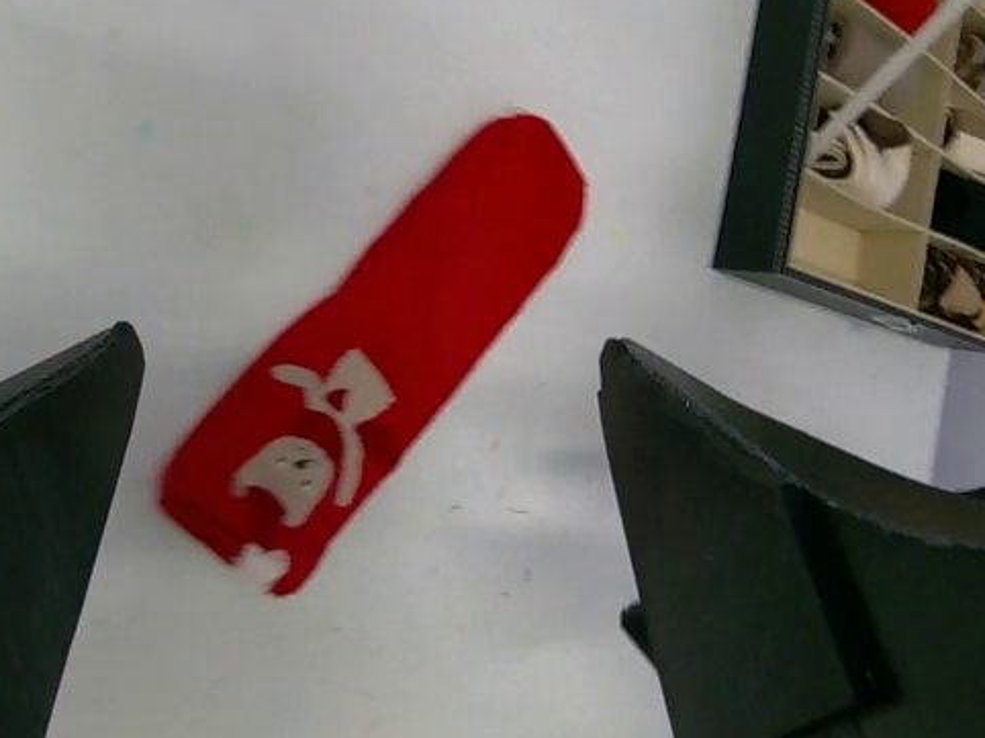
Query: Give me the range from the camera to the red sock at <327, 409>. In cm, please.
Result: Approx. 35.4 cm
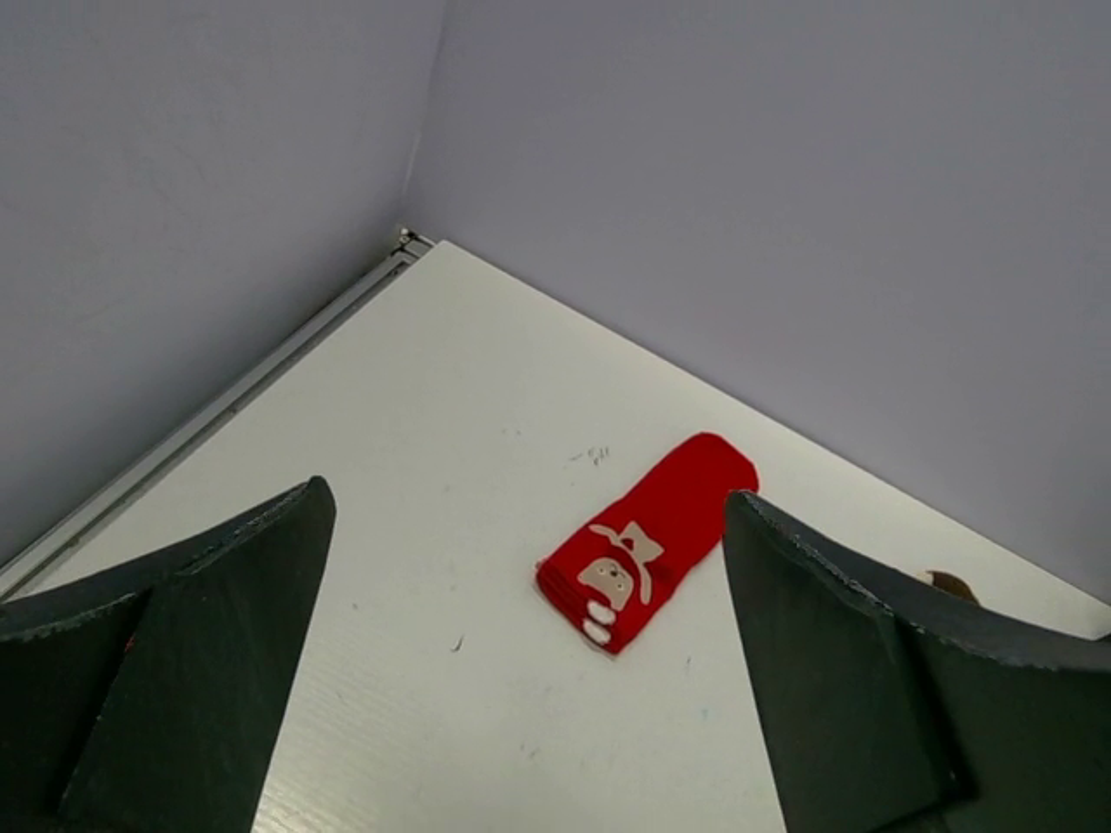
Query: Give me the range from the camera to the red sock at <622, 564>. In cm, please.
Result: Approx. 50.9 cm
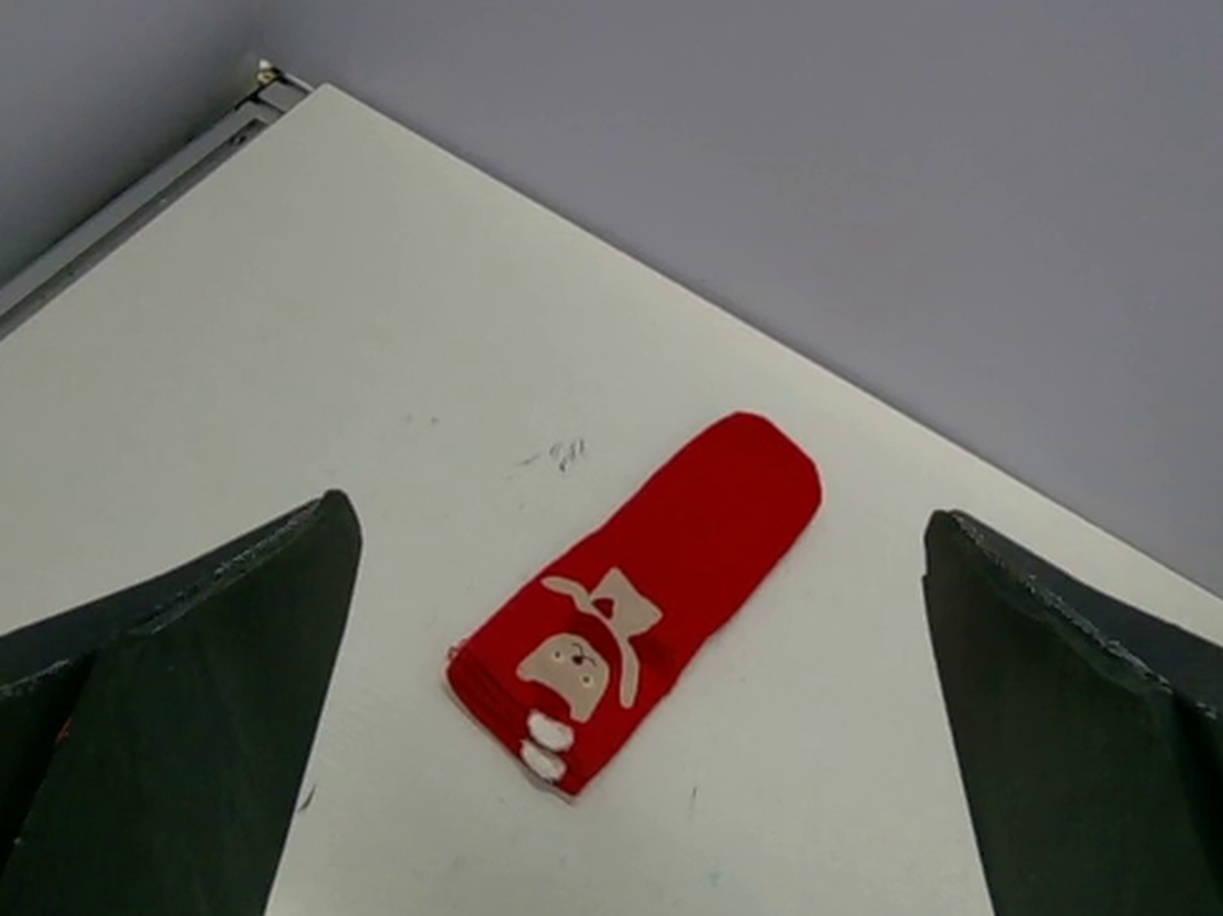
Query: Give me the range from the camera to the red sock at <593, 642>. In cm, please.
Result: Approx. 46.5 cm
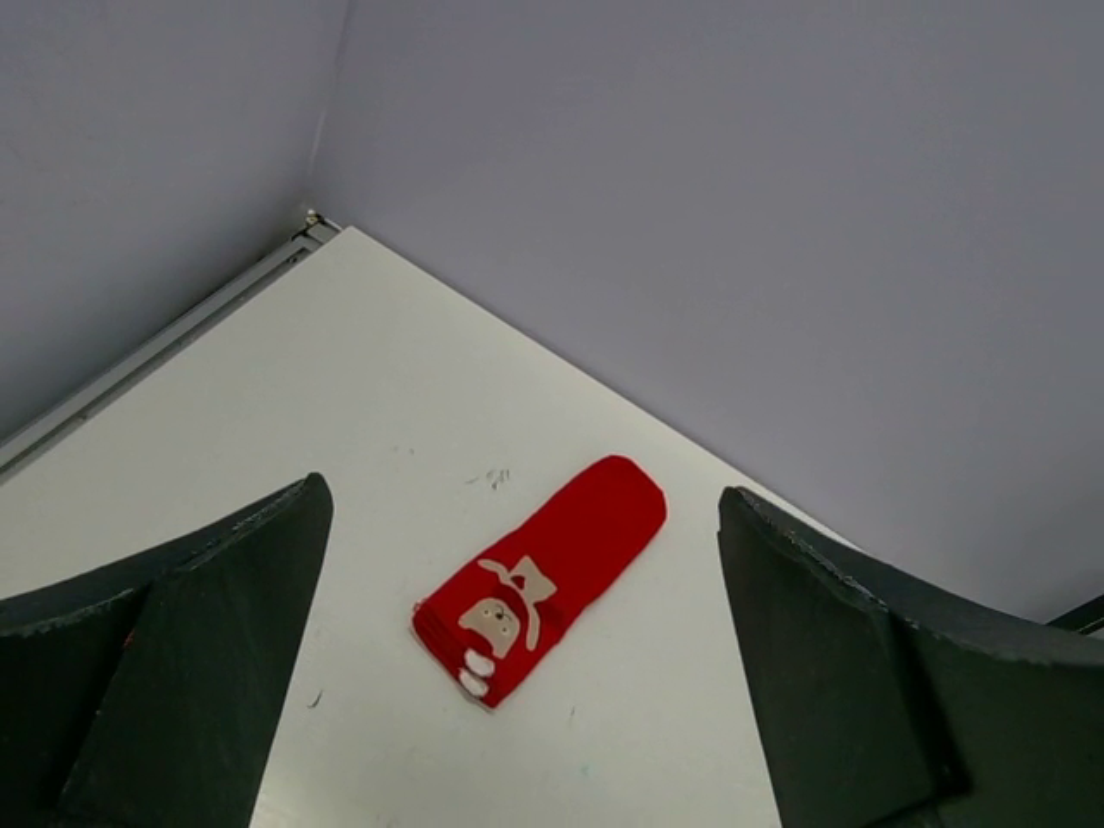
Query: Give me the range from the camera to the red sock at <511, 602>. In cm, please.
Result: Approx. 47.5 cm
